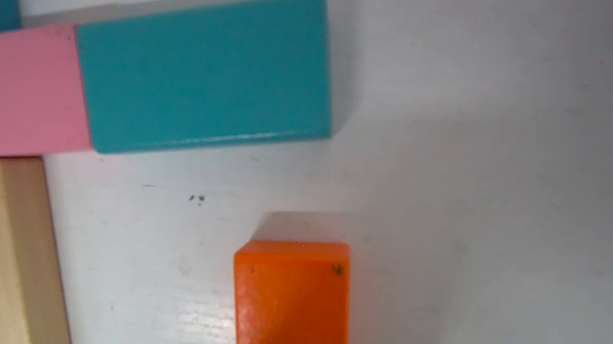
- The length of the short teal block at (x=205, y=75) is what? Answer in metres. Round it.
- 0.06 metres.
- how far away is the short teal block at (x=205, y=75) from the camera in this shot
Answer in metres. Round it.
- 0.08 metres.
